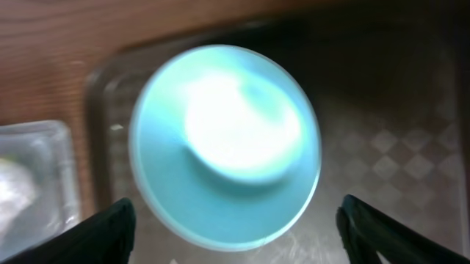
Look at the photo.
the brown tray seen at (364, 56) range from camera ... 0.153 metres
the brown tray sideways correction ... Right 0.085 metres
